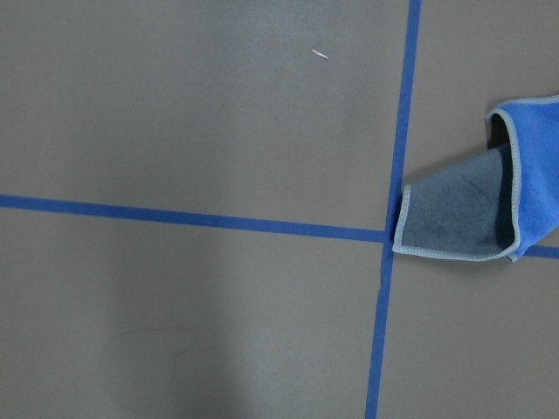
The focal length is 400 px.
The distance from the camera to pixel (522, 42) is 0.346 metres.
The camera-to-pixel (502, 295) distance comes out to 0.350 metres.
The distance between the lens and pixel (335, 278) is 0.342 metres.
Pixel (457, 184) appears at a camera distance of 0.330 metres.
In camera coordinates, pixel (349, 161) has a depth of 0.341 metres.
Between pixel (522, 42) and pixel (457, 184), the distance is 0.141 metres.
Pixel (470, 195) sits 0.331 metres from the camera.
